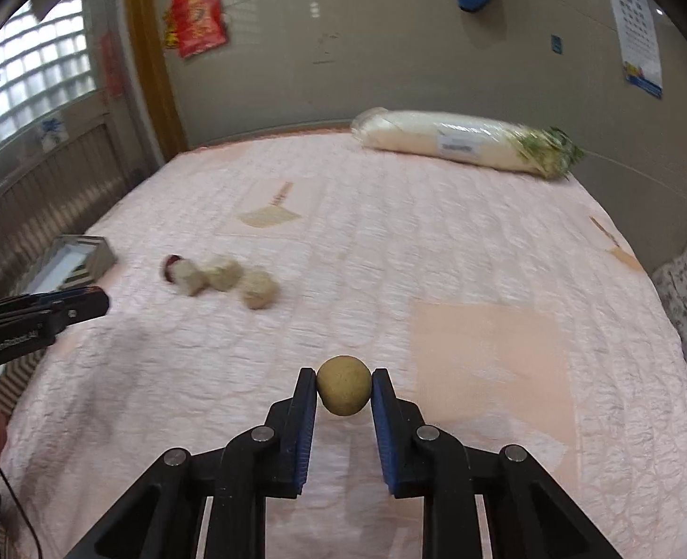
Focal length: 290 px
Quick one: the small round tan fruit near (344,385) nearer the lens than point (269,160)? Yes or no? Yes
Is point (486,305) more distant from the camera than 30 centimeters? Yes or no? No
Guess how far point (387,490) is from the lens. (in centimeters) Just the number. 10.5
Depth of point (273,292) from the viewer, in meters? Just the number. 0.199
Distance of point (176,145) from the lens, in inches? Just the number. 27.9
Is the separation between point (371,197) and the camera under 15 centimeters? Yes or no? No
